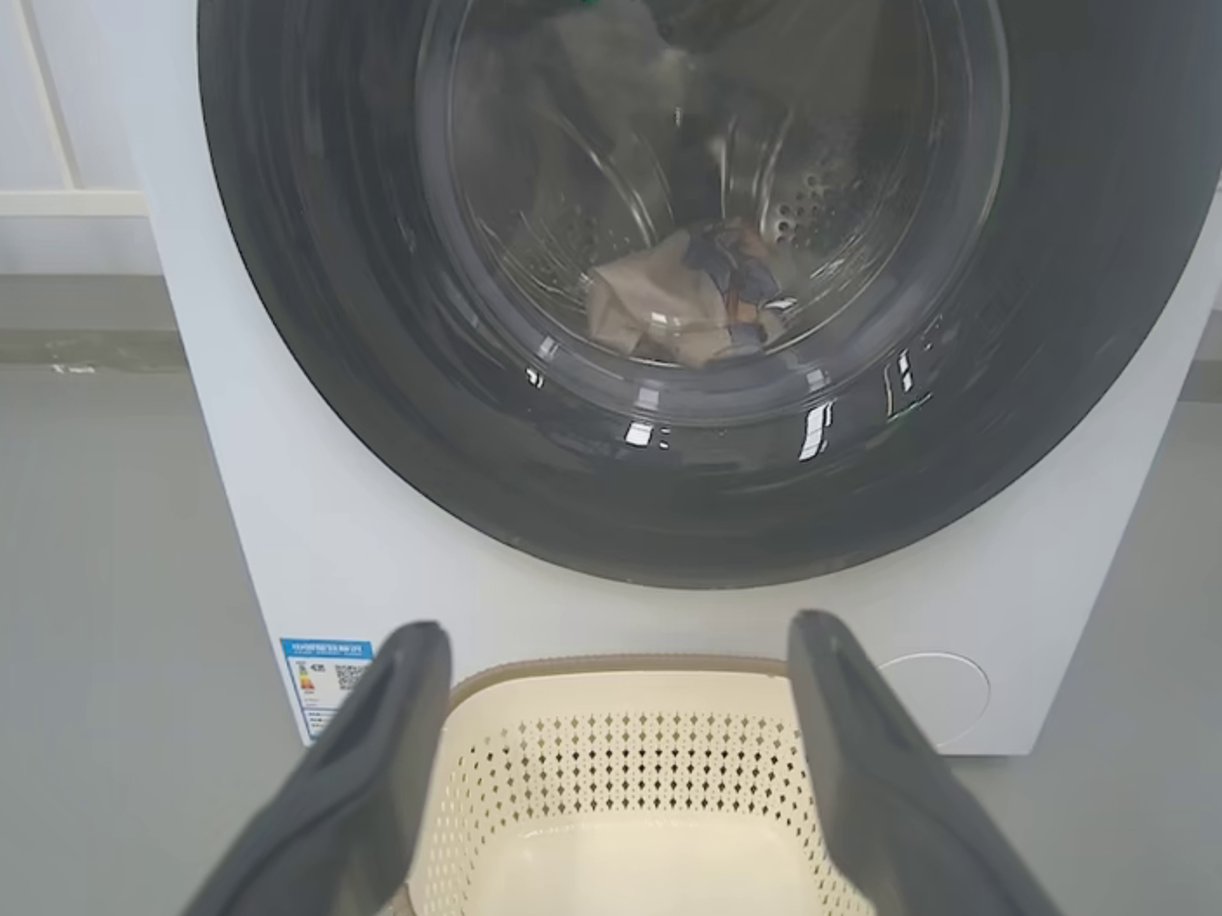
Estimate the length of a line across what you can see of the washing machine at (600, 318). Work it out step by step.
Real size ≈ 56.0 cm
Edge pixels: (178, 318), (1205, 318)
Size in pixels = 1205 − 178 = 1027 px
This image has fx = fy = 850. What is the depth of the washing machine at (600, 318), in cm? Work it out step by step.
Depth = focal length × real size ÷ size in pixels = 850 × 56.0 ÷ 1027 = 46.3 cm
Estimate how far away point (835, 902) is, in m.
0.516
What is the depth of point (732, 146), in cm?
48.2
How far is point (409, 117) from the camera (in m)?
0.410
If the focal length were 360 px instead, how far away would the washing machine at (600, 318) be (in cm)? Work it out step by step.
Depth = focal length × real size ÷ size in pixels = 360 × 56.0 ÷ 1027 = 19.6 cm
